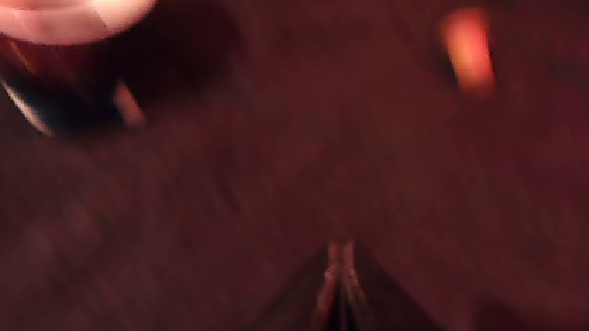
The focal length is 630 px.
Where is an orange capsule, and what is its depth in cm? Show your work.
Position in the image: (469, 47)
Endpoints: (443, 55), (489, 50)
Span in pixels = √((489 − 443)² + (55 − 50)²) = 46 px
Physical span ≈ 2.8 cm
Distance from the camera = focal length × physical span ÷ span in pixels = 630 × 2.8 ÷ 46 = 38.3 cm
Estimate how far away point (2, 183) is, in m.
0.287
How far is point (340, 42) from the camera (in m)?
0.377
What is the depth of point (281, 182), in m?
0.311
